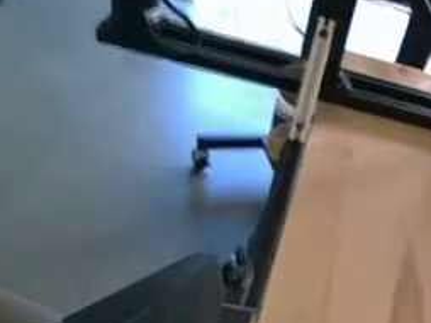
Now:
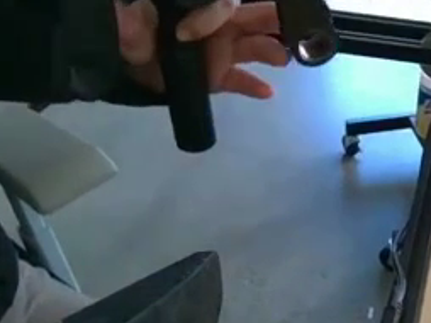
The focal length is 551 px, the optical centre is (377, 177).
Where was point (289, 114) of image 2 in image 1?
[144, 122]
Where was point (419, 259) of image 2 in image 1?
[267, 253]
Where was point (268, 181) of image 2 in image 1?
[108, 188]
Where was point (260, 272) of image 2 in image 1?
[90, 282]
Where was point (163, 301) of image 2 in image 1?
on the gripper
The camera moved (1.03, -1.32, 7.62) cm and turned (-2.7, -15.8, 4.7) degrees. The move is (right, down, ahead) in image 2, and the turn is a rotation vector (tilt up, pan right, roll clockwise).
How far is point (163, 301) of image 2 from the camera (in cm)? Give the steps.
Same point in image 1: it moves with the camera, so can't triangulate
Depth ~ 8.2 cm
